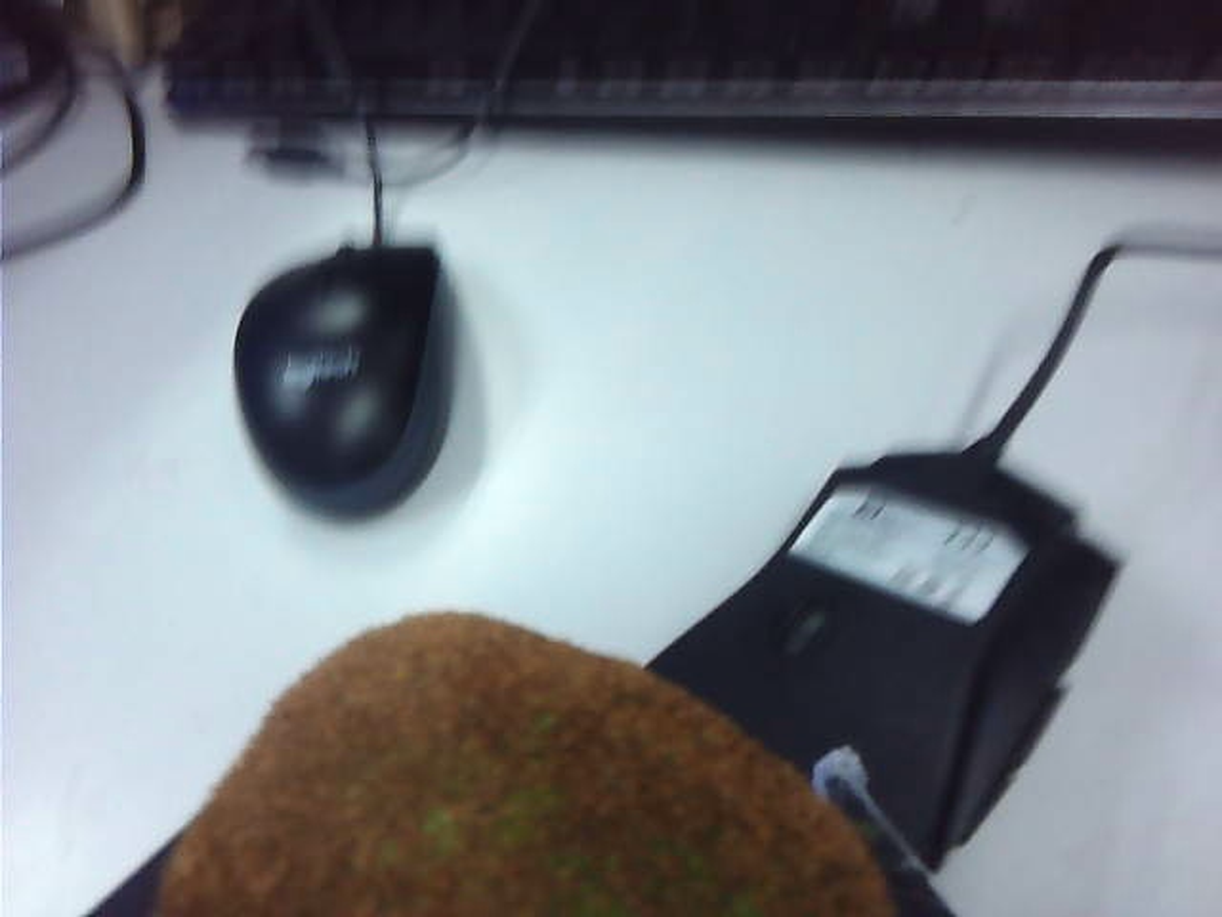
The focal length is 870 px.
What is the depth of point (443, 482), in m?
0.254
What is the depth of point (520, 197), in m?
0.333
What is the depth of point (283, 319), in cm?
25.3
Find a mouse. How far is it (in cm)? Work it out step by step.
Pixel: (340, 348)
Opposite edges: (235, 381), (447, 381)
Size in pixels = 447 - 235 = 212 px
Real size ≈ 5.8 cm
Depth = focal length × real size / size in pixels = 870 × 5.8 / 212 = 23.8 cm
